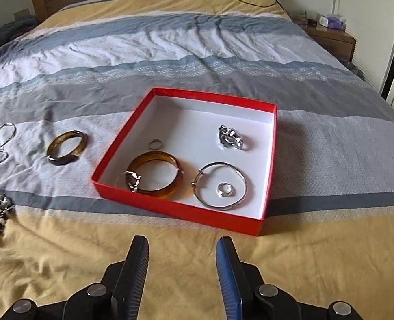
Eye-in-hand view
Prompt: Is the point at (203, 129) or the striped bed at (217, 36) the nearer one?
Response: the point at (203, 129)

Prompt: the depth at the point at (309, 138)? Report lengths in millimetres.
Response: 362 millimetres

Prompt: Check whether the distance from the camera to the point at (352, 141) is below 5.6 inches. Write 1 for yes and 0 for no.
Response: 0

